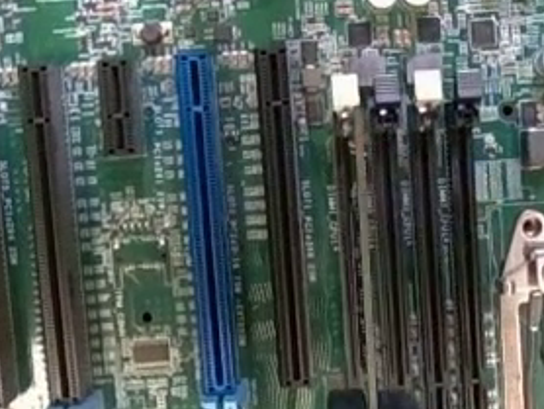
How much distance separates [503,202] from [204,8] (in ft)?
0.32

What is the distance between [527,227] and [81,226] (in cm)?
12.4

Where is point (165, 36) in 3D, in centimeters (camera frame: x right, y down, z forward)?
(-2.9, -4.6, 21.0)

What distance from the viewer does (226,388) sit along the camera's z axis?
206mm

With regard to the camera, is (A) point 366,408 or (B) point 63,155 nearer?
(A) point 366,408

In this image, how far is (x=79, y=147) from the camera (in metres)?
0.21

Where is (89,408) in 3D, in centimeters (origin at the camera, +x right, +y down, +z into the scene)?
(-4.9, 5.4, 20.9)

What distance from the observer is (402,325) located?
21.1cm

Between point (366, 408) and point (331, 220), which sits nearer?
point (366, 408)

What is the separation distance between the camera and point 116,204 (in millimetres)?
214

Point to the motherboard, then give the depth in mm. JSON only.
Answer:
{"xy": [139, 288], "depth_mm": 216}

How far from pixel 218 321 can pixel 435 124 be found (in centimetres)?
7.8

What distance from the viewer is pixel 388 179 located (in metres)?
0.21

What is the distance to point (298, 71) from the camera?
0.21 metres

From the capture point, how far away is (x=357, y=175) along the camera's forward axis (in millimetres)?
208

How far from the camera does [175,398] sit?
0.22 meters

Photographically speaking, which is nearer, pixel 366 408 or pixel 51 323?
pixel 366 408

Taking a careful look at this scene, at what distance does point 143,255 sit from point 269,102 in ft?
0.18
